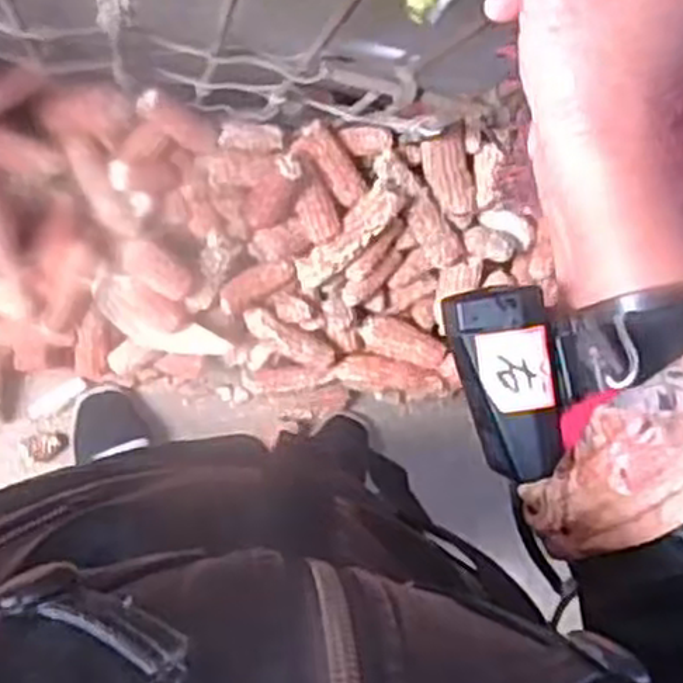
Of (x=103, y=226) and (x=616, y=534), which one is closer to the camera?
(x=616, y=534)

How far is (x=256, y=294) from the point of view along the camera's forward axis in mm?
1047

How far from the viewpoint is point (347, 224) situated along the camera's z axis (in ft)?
3.309

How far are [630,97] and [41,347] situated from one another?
2.707 ft

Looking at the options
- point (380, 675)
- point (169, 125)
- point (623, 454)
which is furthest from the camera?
point (169, 125)

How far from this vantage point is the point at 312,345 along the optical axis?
1083 mm

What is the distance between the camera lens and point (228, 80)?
2.795 ft

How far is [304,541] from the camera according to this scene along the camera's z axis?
346mm

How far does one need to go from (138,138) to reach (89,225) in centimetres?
10.2

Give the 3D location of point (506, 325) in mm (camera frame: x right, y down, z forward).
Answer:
(56, -6, 340)

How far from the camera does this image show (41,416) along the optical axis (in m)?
1.110

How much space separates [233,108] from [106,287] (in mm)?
230

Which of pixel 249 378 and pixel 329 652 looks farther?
pixel 249 378

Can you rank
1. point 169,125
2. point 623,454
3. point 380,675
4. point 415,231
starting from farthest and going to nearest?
point 415,231 > point 169,125 > point 623,454 > point 380,675

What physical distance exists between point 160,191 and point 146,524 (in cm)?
66.8

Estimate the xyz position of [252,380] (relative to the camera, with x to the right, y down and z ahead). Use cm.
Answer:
(-10.5, 4.5, 113.2)

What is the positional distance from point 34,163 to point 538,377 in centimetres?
71.0

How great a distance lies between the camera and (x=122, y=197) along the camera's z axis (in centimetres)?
94.0

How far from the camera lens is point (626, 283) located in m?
0.335

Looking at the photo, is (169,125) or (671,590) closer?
(671,590)

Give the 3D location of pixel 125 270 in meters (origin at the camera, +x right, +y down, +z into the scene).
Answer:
(-0.225, -0.074, 0.995)

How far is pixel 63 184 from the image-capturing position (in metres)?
0.932

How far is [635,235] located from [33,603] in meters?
0.227
